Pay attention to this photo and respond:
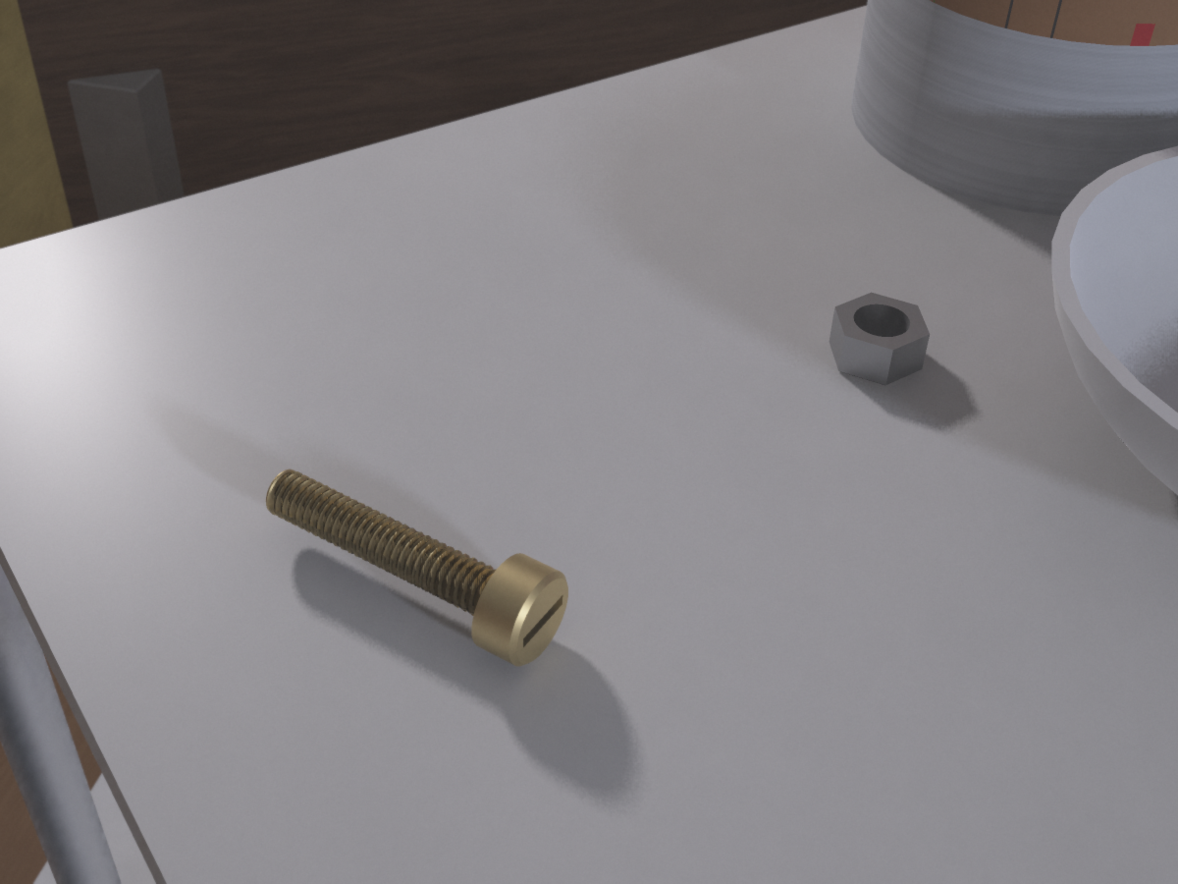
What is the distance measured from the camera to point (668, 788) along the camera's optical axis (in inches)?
7.63

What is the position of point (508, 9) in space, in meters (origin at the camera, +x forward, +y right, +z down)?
(2.717, -0.154, -0.832)

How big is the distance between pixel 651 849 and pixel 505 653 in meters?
0.035

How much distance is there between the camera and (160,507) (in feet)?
0.766

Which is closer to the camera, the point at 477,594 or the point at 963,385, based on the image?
the point at 477,594

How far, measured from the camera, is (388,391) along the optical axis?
25.8 cm

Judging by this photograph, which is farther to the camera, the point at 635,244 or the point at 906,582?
the point at 635,244

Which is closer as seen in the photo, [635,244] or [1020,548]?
[1020,548]

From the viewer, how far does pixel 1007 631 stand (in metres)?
0.217

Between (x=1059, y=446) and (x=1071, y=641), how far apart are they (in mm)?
47

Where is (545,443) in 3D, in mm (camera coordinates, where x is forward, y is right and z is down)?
(248, -8, 0)

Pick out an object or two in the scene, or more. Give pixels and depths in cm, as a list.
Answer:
- nut [873, 351]: 26.0 cm

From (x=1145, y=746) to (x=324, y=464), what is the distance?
0.450 feet

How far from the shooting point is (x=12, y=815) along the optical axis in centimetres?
180.0

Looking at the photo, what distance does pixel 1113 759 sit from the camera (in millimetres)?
199

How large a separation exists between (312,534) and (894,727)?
96mm

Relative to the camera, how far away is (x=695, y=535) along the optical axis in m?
0.232

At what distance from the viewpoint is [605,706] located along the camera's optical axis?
204 mm
